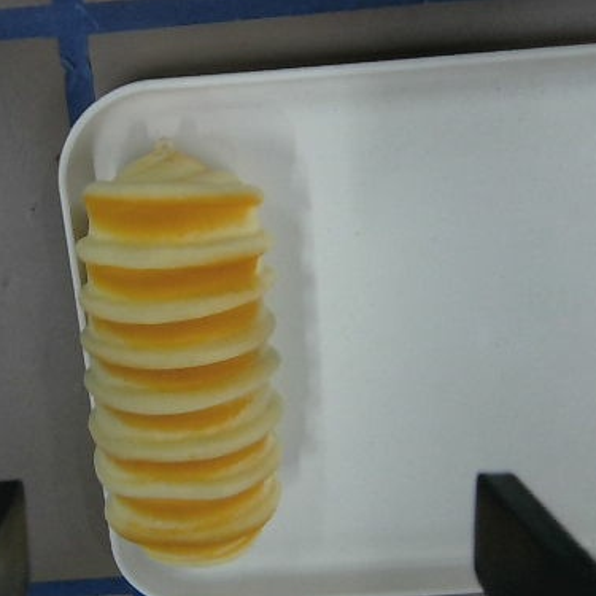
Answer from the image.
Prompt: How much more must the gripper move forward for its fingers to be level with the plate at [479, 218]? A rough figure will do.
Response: 4 inches

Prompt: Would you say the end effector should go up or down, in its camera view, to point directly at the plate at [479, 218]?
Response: up

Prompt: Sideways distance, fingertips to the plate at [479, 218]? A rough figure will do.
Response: right 4 inches

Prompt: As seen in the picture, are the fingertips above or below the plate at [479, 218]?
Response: below

